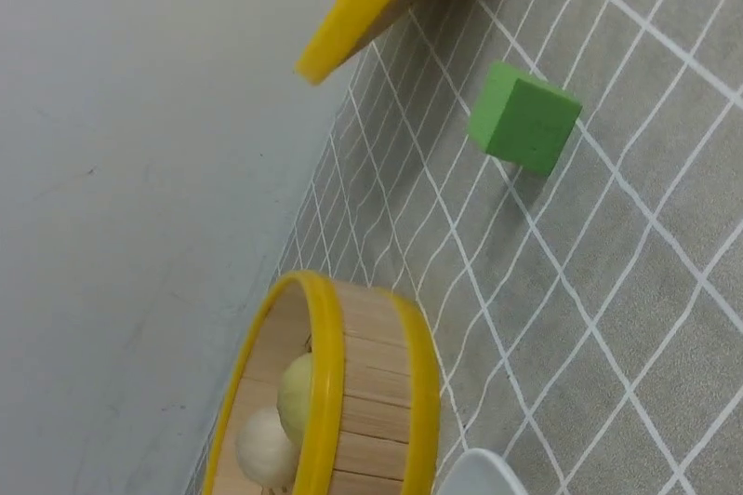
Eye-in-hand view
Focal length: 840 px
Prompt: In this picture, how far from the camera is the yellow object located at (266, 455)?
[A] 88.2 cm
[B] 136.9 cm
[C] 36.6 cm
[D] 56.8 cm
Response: D

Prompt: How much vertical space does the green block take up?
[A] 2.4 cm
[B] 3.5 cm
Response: B

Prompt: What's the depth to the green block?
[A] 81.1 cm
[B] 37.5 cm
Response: B

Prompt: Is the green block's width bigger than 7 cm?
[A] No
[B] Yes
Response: A

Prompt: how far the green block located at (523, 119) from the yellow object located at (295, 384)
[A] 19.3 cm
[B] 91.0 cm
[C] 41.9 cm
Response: A

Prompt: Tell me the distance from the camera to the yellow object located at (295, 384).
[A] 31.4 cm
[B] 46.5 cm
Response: B

